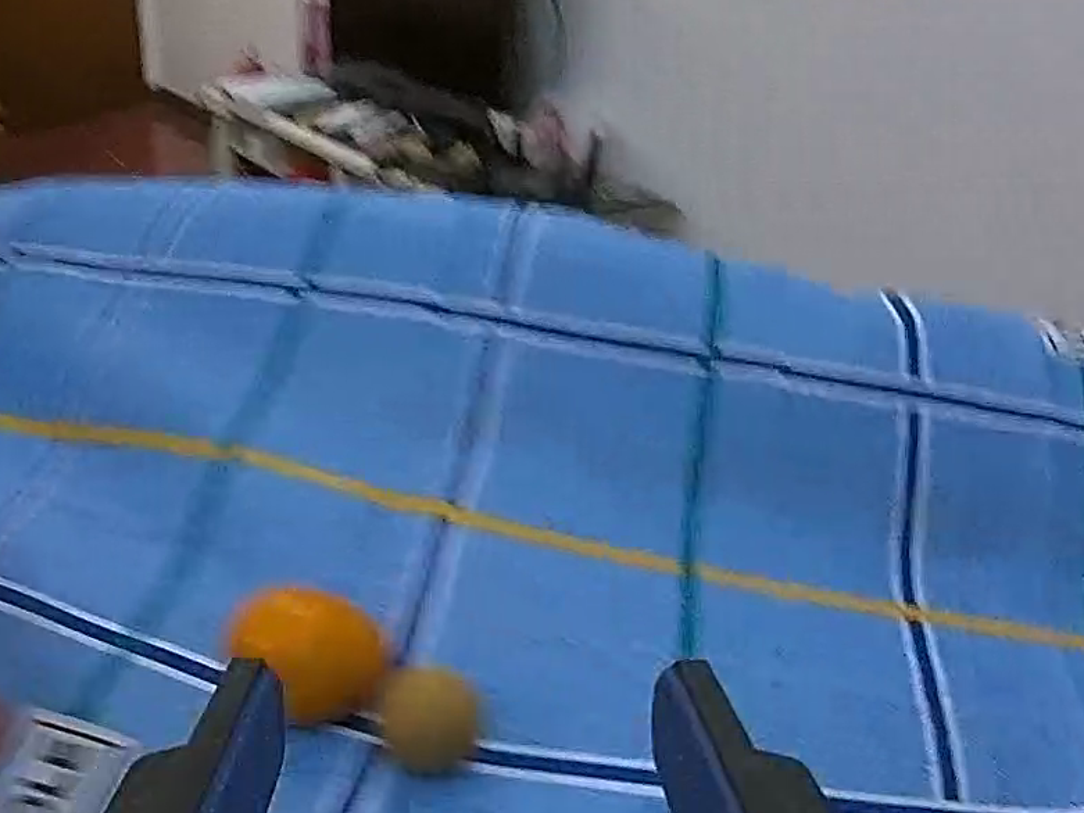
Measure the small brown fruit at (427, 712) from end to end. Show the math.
True span: about 2.7 cm
Edges: (427, 666), (427, 776)
Span in pixels = 776 - 666 = 110 px
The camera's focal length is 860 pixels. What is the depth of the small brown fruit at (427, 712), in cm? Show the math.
Depth = focal length * true span / span in pixels = 860 * 2.7 / 110 = 21.1 cm
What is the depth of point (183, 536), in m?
0.266
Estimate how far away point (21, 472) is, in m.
0.294
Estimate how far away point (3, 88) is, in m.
3.497
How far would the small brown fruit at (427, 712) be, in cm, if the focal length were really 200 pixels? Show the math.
Depth = focal length * true span / span in pixels = 200 * 2.7 / 110 = 4.9 cm
